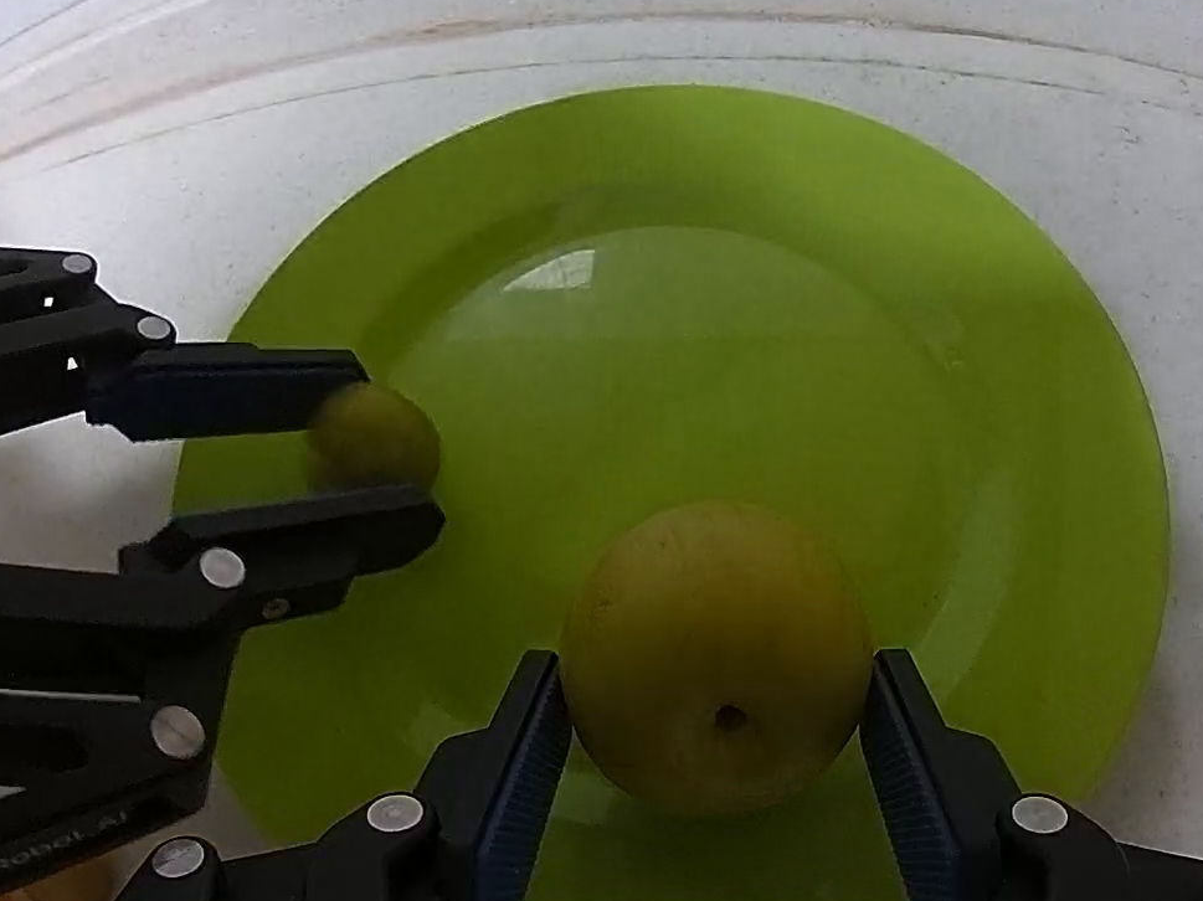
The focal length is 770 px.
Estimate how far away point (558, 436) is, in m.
0.167
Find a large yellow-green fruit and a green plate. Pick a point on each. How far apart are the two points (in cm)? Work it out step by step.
Large yellow-green fruit: at (714, 647), depth ≈ 9.9 cm
Green plate: at (638, 304), depth ≈ 18.3 cm
Gap across the image ≈ 6.5 cm
Depth gap = 18.3 − 9.9 = 8.4 cm
Straight-line distance = √(gap across the image² + depth gap²) = √(6.5² + 8.4²) = 10.6 cm
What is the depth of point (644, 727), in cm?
10.0
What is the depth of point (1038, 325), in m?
0.165
